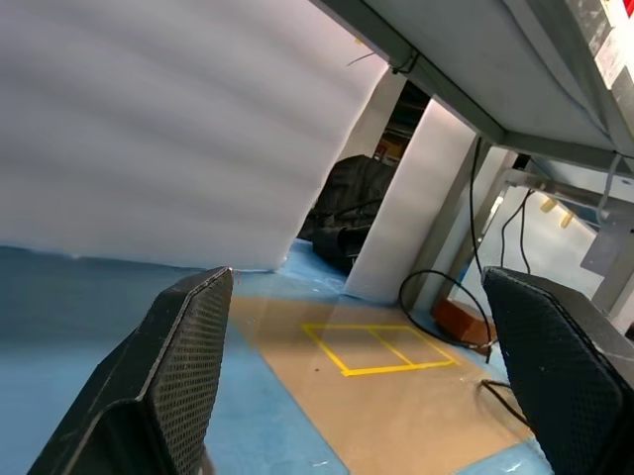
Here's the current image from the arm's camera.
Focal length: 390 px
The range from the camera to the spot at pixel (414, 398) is five hundred twelve millimetres.
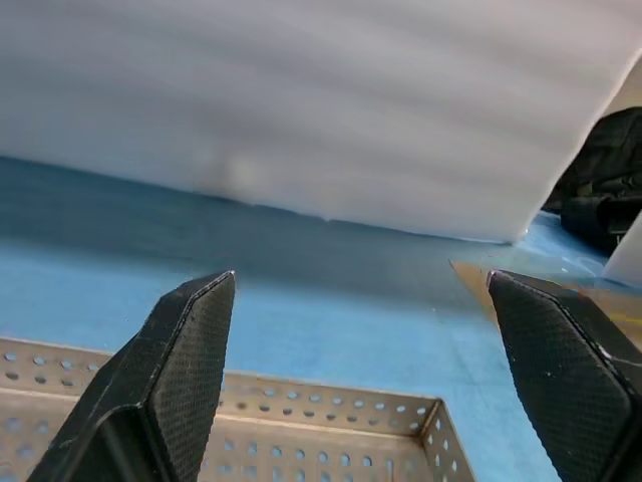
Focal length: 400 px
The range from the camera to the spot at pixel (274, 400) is two hundred fifty-one millimetres.
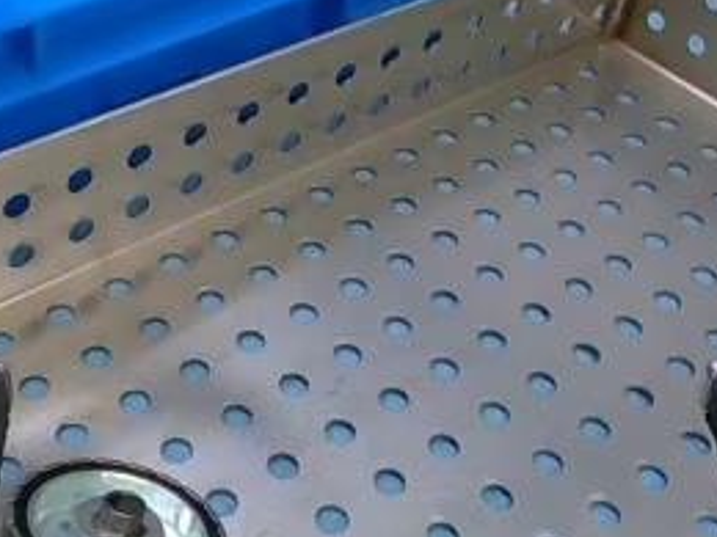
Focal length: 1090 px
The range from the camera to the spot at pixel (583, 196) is two hundred seventy-nine millimetres.
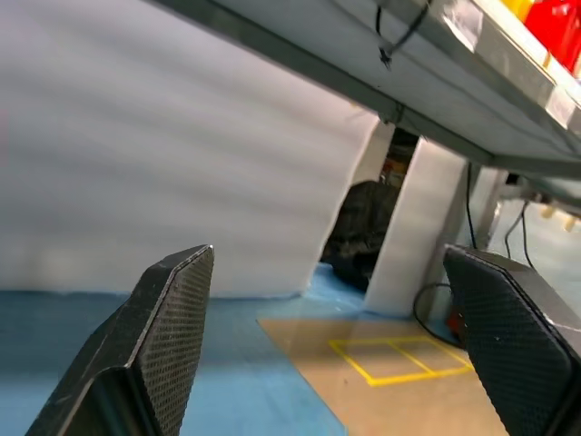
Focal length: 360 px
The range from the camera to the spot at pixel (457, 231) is eight hundred fifty-six millimetres.
